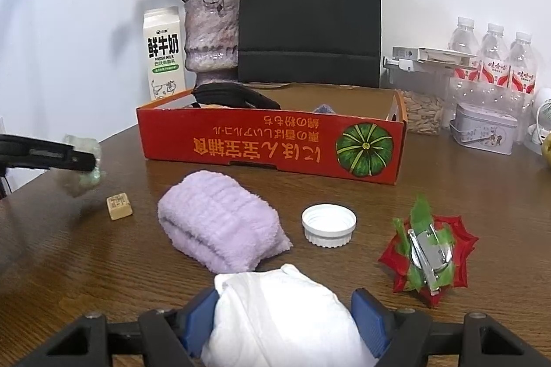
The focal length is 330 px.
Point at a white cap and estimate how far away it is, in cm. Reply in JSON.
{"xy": [329, 225], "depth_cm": 23.5}
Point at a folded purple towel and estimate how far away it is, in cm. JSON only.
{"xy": [219, 226], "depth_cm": 19.7}
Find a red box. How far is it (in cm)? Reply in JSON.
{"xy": [272, 141], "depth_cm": 34.1}
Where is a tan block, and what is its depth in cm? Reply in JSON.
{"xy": [119, 207], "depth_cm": 27.2}
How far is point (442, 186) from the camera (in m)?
0.334
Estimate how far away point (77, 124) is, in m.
0.879
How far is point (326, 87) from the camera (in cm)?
50.2
